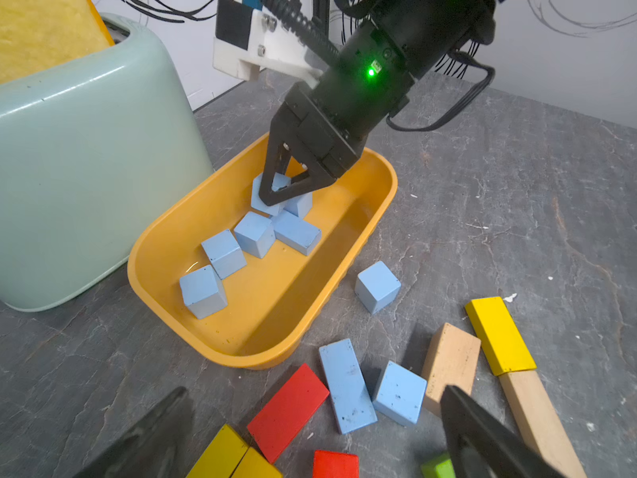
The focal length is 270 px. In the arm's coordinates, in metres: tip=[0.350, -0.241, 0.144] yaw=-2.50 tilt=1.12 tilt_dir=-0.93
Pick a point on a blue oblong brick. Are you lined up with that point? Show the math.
Blue oblong brick: pixel (347, 384)
Where the gripper would land if lowered vertically: (315, 426)
Error right in the image ≈ 0.026 m
Error up in the image ≈ 0.024 m
Image right, in the arm's axes = (cos(yaw), sin(yaw)) = (cos(-2.50), sin(-2.50)) = (-0.801, -0.598)
Image up, in the arm's axes = (-sin(yaw), cos(yaw)) = (0.598, -0.801)
Move = error right × image right + error up × image up = 0.026 × (-0.801, -0.598) + 0.024 × (0.598, -0.801) = (-0.006, -0.035) m
Goal = tip + move = (0.350, -0.241) + (-0.006, -0.035) = (0.344, -0.276) m
Distance to move = √((-0.006)² + (-0.035)²) = 0.036 m
Lined up (within 0.02 m)? 0.036 ≥ 0.02, so no
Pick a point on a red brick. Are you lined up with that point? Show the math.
Red brick: pixel (286, 409)
Where the gripper would land if lowered vertically: (315, 426)
Error right in the image ≈ -0.021 m
Error up in the image ≈ 0.008 m
Image right, in the arm's axes = (cos(yaw), sin(yaw)) = (cos(-2.50), sin(-2.50)) = (-0.801, -0.598)
Image up, in the arm's axes = (-sin(yaw), cos(yaw)) = (0.598, -0.801)
Move = error right × image right + error up × image up = -0.021 × (-0.801, -0.598) + 0.008 × (0.598, -0.801) = (0.022, 0.006) m
Goal = tip + move = (0.350, -0.241) + (0.022, 0.006) = (0.372, -0.235) m
Distance to move = √(0.022² + 0.006²) = 0.023 m
Lined up (within 0.02 m)? 0.023 ≥ 0.02, so no
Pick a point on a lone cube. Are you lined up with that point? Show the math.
Lone cube: pixel (378, 285)
Where the gripper would land if lowered vertically: (315, 426)
Error right in the image ≈ 0.057 m
Error up in the image ≈ 0.098 m
Image right, in the arm's axes = (cos(yaw), sin(yaw)) = (cos(-2.50), sin(-2.50)) = (-0.801, -0.598)
Image up, in the arm's axes = (-sin(yaw), cos(yaw)) = (0.598, -0.801)
Move = error right × image right + error up × image up = 0.057 × (-0.801, -0.598) + 0.098 × (0.598, -0.801) = (0.013, -0.113) m
Goal = tip + move = (0.350, -0.241) + (0.013, -0.113) = (0.363, -0.354) m
Distance to move = √(0.013² + (-0.113)²) = 0.114 m
Lined up (within 0.02 m)? 0.114 ≥ 0.02, so no
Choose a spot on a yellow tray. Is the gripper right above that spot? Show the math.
Yellow tray: pixel (263, 361)
Where the gripper would land if lowered vertically: (315, 426)
Error right in the image ≈ -0.033 m
Error up in the image ≈ 0.029 m
Image right, in the arm's axes = (cos(yaw), sin(yaw)) = (cos(-2.50), sin(-2.50)) = (-0.801, -0.598)
Image up, in the arm's axes = (-sin(yaw), cos(yaw)) = (0.598, -0.801)
Move = error right × image right + error up × image up = -0.033 × (-0.801, -0.598) + 0.029 × (0.598, -0.801) = (0.044, -0.003) m
Goal = tip + move = (0.350, -0.241) + (0.044, -0.003) = (0.394, -0.244) m
Distance to move = √(0.044² + (-0.003)²) = 0.044 m
Lined up (within 0.02 m)? 0.044 ≥ 0.02, so no
